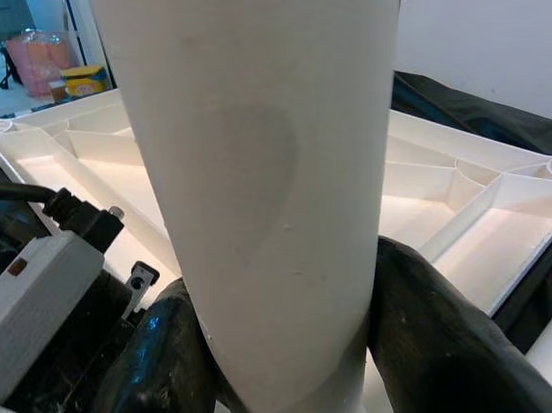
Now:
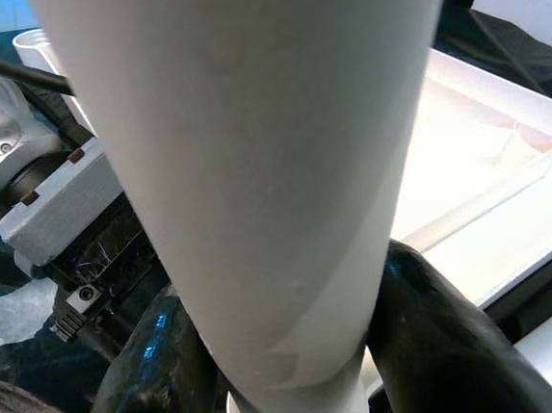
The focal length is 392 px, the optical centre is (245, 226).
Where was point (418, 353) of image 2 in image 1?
on the gripper
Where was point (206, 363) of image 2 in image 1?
on the gripper
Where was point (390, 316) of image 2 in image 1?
on the gripper
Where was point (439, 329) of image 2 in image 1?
on the gripper
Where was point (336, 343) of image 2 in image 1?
on the gripper
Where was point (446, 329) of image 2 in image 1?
on the gripper
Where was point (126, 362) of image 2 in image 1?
on the gripper
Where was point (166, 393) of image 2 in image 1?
on the gripper
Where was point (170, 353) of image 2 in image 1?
on the gripper
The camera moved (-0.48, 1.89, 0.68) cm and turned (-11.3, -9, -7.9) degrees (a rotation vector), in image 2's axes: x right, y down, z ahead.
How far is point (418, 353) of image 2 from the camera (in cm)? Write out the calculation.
Same point in image 1: it moves with the camera, so can't triangulate
Depth by eye ≈ 6.1 cm
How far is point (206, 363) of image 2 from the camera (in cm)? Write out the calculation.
Same point in image 1: it moves with the camera, so can't triangulate
Depth by eye ≈ 6.7 cm
